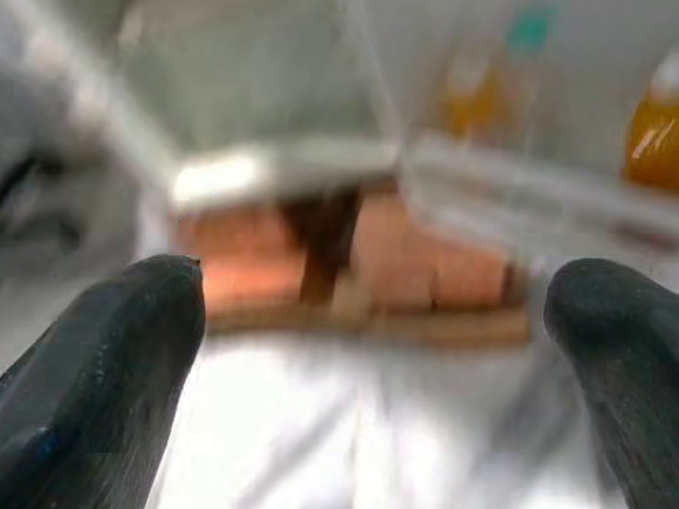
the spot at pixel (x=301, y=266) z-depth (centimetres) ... 95.3
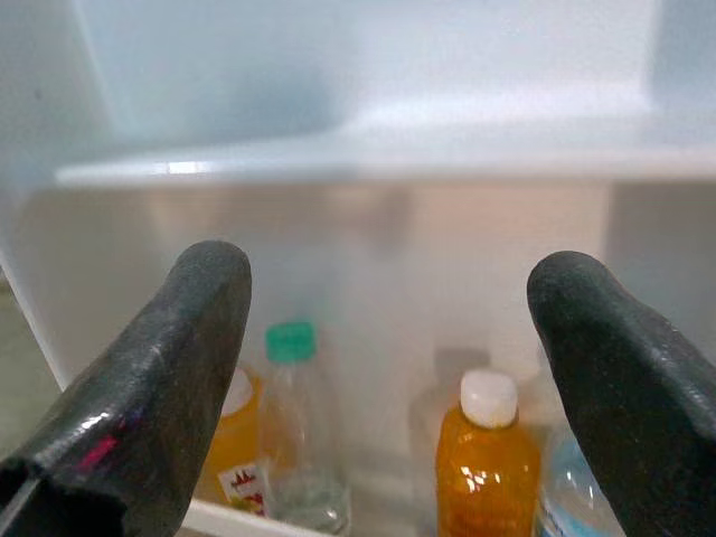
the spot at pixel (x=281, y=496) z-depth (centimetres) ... 27.6
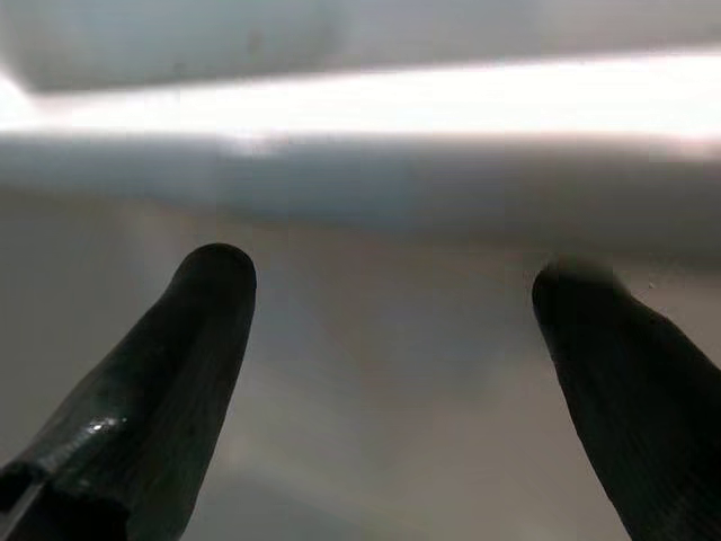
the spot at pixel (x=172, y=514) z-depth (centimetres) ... 6.3
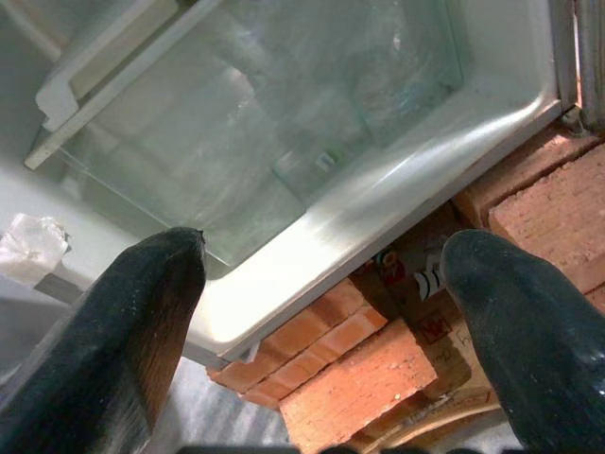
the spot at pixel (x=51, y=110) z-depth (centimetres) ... 28.9
